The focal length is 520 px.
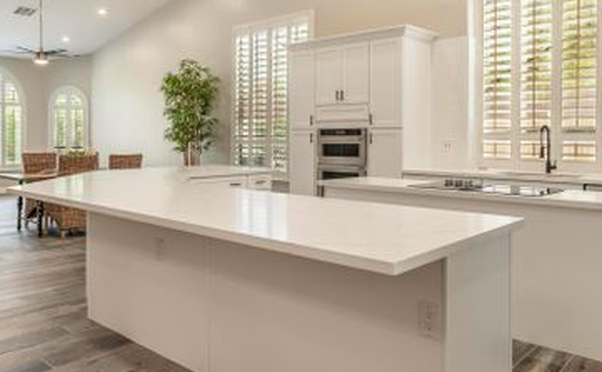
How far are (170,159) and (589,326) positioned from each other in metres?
7.28

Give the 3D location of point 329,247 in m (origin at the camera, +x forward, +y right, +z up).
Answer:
(1.65, 0.09, -0.18)

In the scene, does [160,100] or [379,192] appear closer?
[379,192]

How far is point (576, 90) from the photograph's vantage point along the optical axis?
15.5 feet

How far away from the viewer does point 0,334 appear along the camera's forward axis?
11.0 feet

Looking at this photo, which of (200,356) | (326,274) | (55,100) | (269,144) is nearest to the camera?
(326,274)

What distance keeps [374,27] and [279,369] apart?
14.9 feet

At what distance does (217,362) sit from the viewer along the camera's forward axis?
8.90 feet

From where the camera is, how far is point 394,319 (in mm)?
1960

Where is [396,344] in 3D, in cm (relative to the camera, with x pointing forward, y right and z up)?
(196, 35, -56)

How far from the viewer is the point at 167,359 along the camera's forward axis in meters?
3.00

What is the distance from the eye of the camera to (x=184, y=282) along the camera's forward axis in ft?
9.36

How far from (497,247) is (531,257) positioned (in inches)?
45.8

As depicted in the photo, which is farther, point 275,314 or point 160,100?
point 160,100

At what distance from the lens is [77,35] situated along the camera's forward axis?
9736 millimetres

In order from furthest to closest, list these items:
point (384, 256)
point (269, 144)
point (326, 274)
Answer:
point (269, 144) > point (326, 274) > point (384, 256)

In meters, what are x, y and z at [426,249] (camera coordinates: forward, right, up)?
(1.61, 0.38, -0.18)

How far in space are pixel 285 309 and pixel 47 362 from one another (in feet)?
5.02

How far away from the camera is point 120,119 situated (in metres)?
10.2

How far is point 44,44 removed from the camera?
989 cm

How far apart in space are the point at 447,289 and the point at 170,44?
800 cm

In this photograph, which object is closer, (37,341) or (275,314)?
(275,314)

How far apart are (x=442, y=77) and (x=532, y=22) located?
1020 mm
